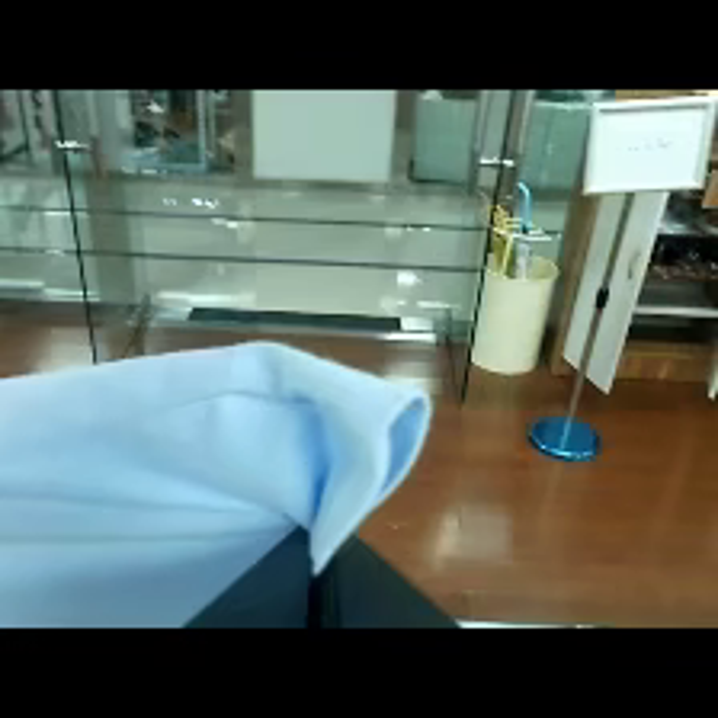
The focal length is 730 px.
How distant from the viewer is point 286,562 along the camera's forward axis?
16.3cm

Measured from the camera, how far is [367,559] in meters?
0.165

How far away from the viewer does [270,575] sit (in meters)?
0.155

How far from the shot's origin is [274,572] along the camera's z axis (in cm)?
15.6
